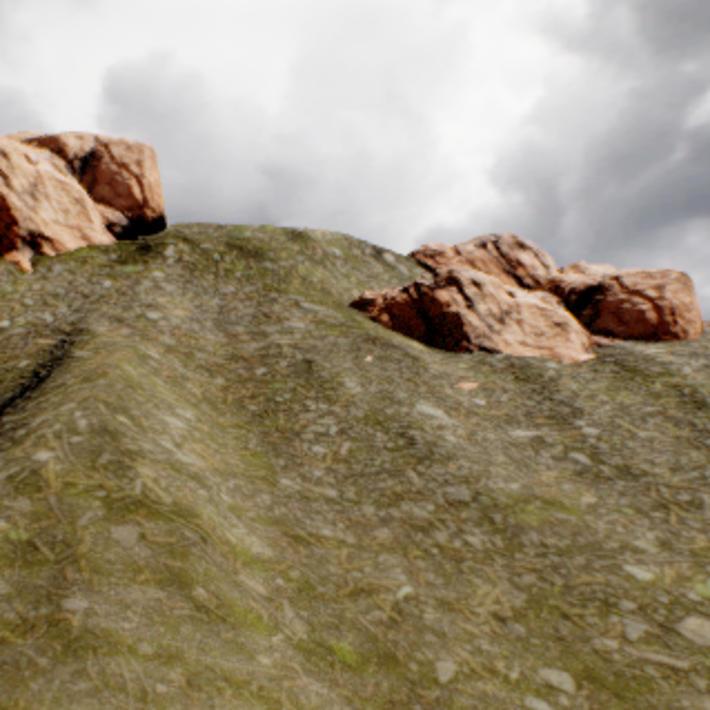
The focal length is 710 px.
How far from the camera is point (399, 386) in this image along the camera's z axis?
41906 millimetres

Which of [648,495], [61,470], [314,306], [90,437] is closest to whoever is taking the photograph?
[61,470]

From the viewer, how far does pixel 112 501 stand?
23349 millimetres

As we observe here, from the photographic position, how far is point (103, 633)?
17632 millimetres

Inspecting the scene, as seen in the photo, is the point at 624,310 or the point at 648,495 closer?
the point at 648,495

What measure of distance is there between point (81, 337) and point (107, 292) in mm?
10928

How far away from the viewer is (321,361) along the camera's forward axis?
44.8 metres

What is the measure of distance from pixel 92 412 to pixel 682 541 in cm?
2423

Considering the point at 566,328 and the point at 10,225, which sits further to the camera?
the point at 10,225

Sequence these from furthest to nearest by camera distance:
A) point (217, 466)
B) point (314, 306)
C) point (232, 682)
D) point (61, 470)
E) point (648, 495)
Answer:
1. point (314, 306)
2. point (648, 495)
3. point (217, 466)
4. point (61, 470)
5. point (232, 682)

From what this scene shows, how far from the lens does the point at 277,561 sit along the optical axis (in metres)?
24.2

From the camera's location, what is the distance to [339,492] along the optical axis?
3076cm

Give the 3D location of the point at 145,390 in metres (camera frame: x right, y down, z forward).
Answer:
(-10.09, 1.79, 33.53)

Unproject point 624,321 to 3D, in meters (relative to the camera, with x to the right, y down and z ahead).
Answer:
(19.48, -2.09, 54.59)

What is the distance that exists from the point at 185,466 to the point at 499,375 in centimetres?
2480

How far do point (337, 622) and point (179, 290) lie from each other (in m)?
39.1

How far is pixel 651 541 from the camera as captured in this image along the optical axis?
2864 cm

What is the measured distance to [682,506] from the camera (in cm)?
3157

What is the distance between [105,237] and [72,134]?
11.5m

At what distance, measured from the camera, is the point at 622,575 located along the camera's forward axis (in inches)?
1039

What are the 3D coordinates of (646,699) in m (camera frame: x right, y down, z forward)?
(8.60, 10.26, 20.69)

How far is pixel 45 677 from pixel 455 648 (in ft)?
40.9
